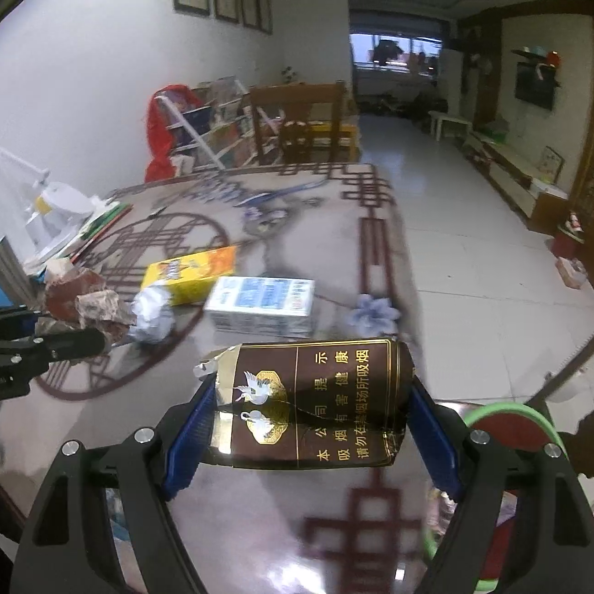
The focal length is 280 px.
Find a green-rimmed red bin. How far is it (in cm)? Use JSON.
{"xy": [517, 430], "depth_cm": 29.4}
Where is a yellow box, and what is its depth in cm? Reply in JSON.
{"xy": [193, 274], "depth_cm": 32.9}
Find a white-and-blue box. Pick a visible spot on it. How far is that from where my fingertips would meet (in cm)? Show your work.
Where the fingertips would meet: pixel (313, 385), depth: about 12.9 cm
White-and-blue box: pixel (266, 302), depth: about 28.7 cm
Forward = object depth - fingertip depth = 28.7 - 12.9 = 15.8 cm
Right of the fingertips: about -4.8 cm
Down from the fingertips: about -4.2 cm
Straight-line distance = sqrt(forward^2 + right^2 + down^2) = sqrt(15.8^2 + (-4.8)^2 + (-4.2)^2) = 17.0 cm
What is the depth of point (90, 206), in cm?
52.5
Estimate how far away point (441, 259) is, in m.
1.546
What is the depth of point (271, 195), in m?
0.540
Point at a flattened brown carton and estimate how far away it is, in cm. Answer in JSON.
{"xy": [311, 407], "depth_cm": 9.9}
